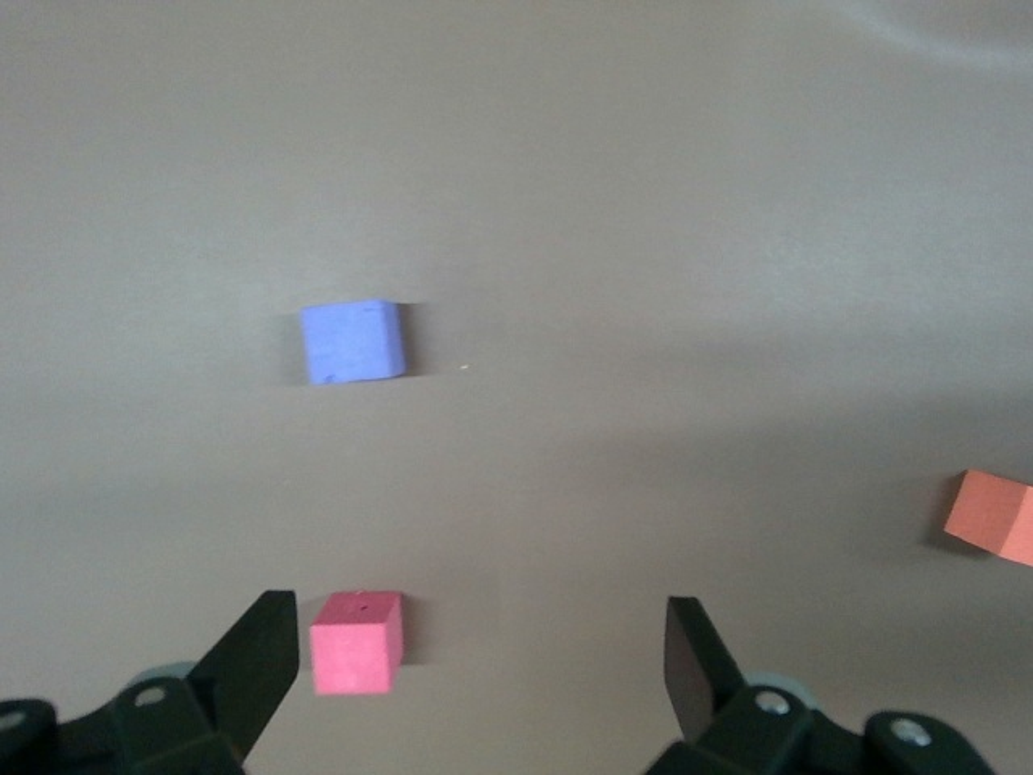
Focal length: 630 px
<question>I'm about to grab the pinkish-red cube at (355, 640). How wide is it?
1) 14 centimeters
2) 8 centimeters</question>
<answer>2)</answer>
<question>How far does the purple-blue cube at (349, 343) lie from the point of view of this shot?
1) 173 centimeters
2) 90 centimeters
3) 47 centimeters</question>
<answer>3)</answer>
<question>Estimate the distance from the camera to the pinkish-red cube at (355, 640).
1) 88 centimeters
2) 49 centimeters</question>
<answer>2)</answer>
